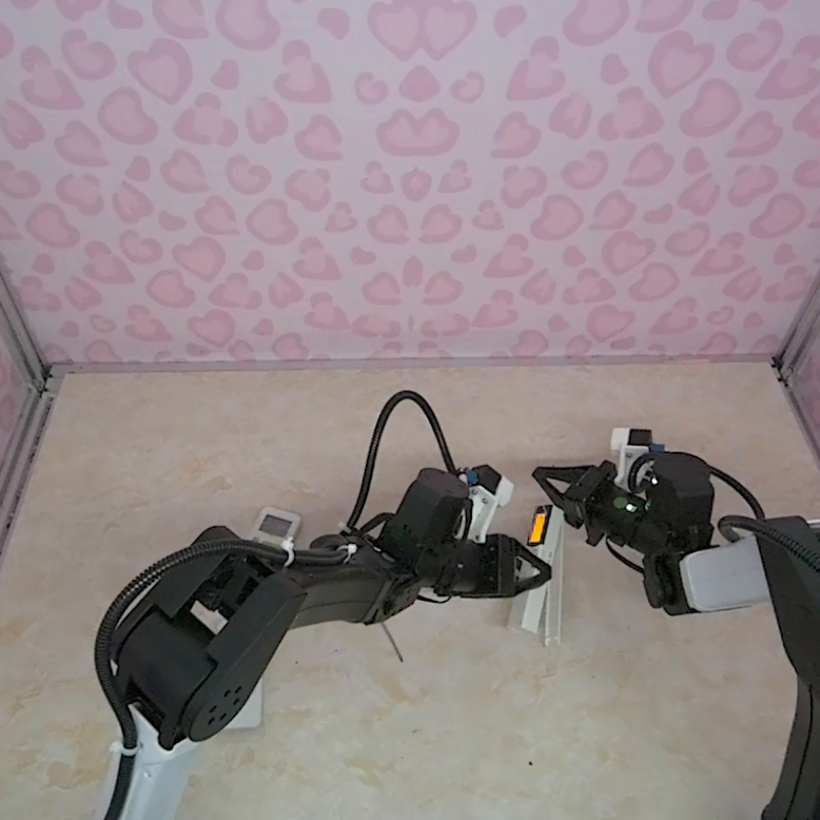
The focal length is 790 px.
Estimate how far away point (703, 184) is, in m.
1.035
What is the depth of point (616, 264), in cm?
113.6
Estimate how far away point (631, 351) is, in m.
1.262
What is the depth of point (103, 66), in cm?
90.9
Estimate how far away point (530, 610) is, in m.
0.895
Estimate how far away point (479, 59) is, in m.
0.915
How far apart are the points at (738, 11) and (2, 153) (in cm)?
87.9
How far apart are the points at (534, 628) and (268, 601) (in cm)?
43.9
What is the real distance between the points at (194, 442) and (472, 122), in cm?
57.5
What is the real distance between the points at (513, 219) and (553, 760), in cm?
68.0
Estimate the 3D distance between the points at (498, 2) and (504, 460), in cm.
57.2
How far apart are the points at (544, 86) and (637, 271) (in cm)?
32.2
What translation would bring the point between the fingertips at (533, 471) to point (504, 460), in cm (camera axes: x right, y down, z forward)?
-1.6, -1.0, 12.4
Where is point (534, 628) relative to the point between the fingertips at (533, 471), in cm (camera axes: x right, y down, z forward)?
-2.0, 17.2, -10.4
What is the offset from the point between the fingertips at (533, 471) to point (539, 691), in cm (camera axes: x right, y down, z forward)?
-1.3, 24.7, -9.2
